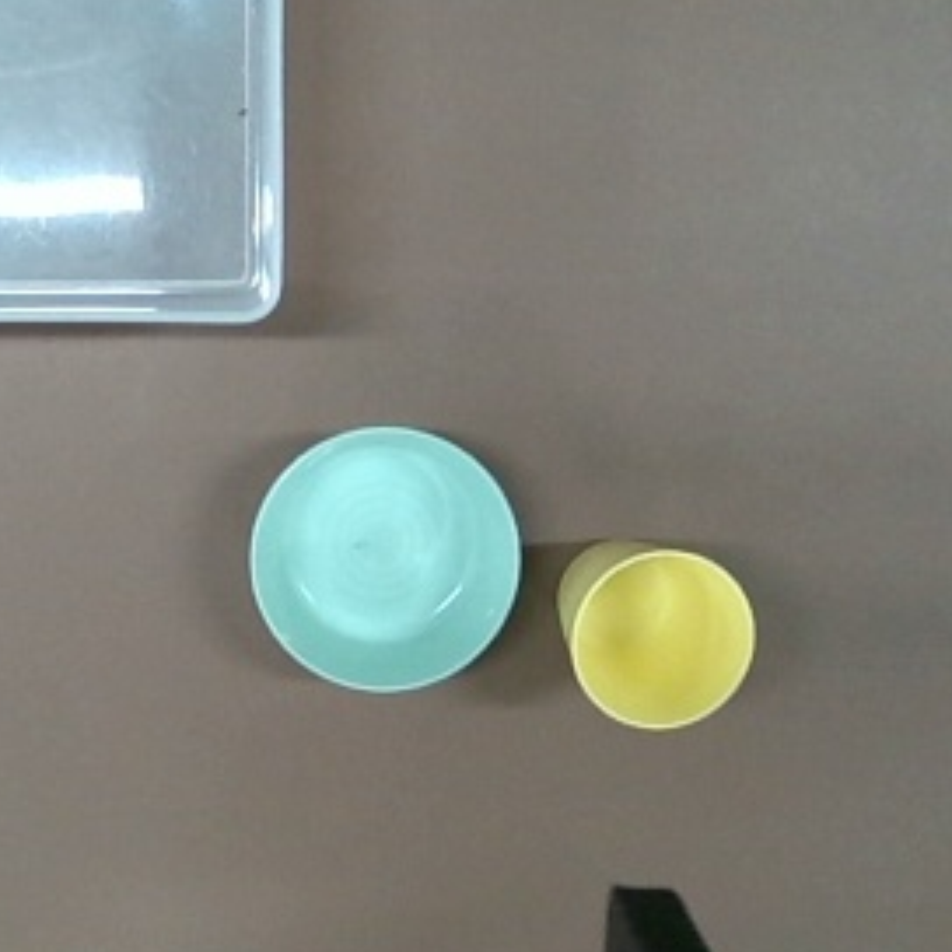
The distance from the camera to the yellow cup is 59.4 cm.
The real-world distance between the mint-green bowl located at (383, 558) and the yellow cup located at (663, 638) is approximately 13.4 cm.
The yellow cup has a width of 7.8 cm.
